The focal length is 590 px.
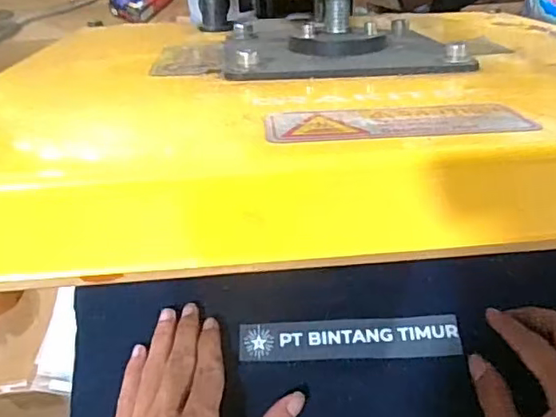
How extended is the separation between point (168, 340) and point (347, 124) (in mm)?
264

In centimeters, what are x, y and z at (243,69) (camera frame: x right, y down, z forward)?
(-1.7, -7.1, 29.9)

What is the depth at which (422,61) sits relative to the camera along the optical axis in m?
0.312

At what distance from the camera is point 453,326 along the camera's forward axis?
0.438m

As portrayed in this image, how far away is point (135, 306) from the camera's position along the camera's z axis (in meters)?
0.441

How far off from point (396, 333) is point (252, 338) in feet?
0.352

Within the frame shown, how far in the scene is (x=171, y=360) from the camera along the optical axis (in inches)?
16.02

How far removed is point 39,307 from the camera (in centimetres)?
70.9

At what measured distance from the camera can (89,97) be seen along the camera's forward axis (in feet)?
0.895

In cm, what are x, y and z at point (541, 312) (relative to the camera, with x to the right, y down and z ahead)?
(19.0, 7.5, 41.4)

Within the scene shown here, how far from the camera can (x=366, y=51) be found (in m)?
0.336

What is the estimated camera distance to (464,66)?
0.301 metres

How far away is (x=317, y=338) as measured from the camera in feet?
1.437

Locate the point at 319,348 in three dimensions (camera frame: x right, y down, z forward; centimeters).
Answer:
(3.2, 10.3, 43.7)
